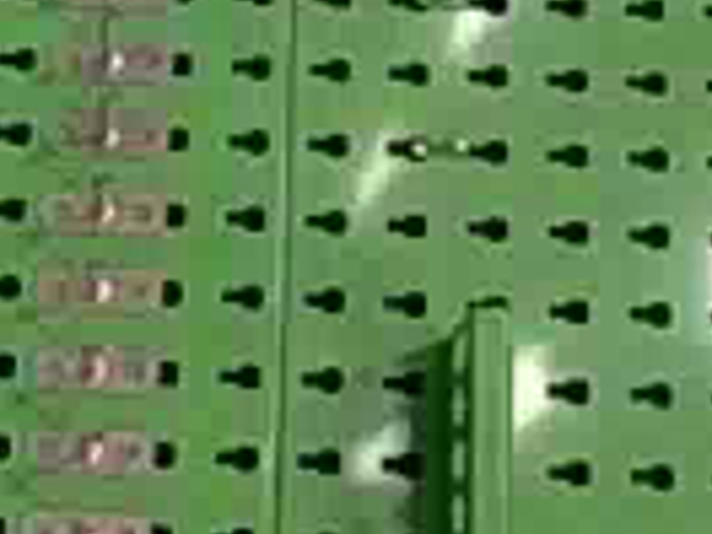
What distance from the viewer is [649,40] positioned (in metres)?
0.810

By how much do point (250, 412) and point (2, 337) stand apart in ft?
0.519

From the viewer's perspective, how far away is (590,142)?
785mm

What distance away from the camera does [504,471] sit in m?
0.641

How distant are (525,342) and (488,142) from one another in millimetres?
128

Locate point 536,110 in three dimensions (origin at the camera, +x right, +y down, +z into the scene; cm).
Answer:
(10.7, -9.5, 78.5)

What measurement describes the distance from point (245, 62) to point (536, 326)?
245 mm

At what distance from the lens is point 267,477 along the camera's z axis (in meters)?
0.695

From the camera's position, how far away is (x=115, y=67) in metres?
0.747

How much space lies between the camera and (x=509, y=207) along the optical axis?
2.511 feet

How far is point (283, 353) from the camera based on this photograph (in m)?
0.717

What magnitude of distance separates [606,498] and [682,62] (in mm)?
282

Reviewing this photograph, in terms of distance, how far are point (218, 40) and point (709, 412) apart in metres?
0.378

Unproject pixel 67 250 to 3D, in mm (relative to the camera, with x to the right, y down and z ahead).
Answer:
(-178, -11, 710)

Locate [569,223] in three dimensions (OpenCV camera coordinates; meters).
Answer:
(0.126, -0.024, 0.770)

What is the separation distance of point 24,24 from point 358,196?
240 mm

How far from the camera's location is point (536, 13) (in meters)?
0.802

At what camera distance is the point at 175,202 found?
0.730 meters
